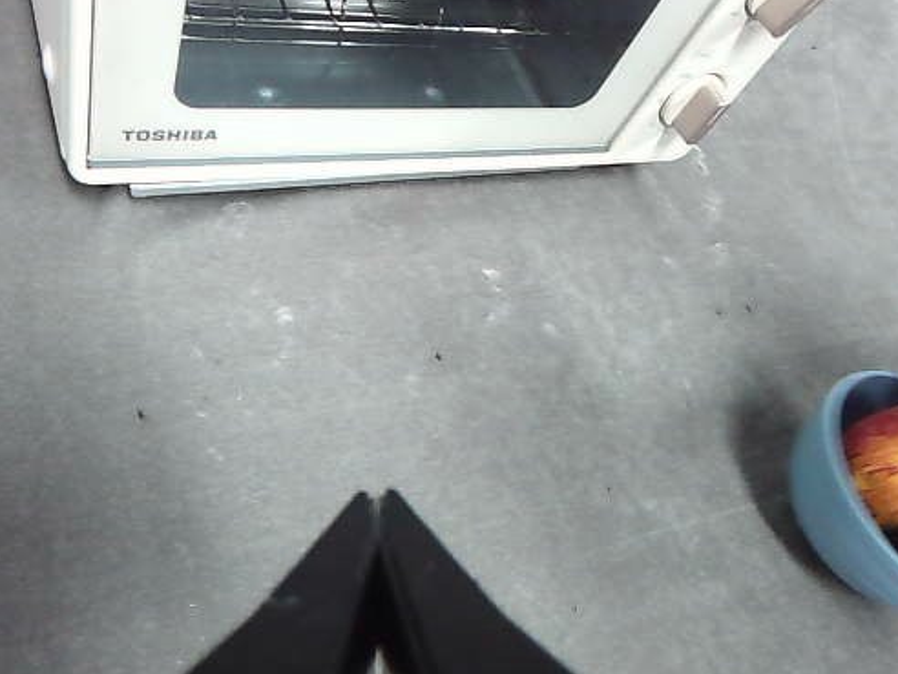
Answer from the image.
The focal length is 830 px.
**What is the projected distance from the fingertips to the oven at (384, 148) along the approach direction?**
32.4 centimetres.

**Question for the scene: gripper goes 40 centimetres ahead in its facing direction — is the bowl at (825, 486) still beyond it? Answer yes or no.**
No.

**Test item: indicate whether the bowl at (825, 486) is located left or right of the gripper.**
Right.

**Vertically, in the gripper's view, how far is the oven at (384, 148) from the jaws' center line?**
Up by 0.1 centimetres.

